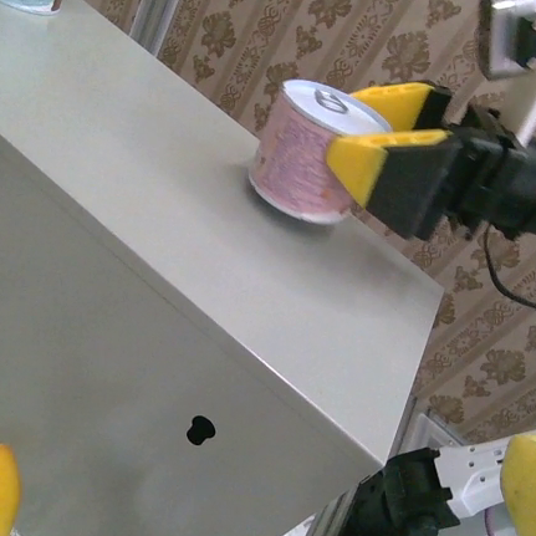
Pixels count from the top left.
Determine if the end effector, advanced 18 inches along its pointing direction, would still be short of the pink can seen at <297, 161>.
No.

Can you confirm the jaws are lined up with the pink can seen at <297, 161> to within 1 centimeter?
No.

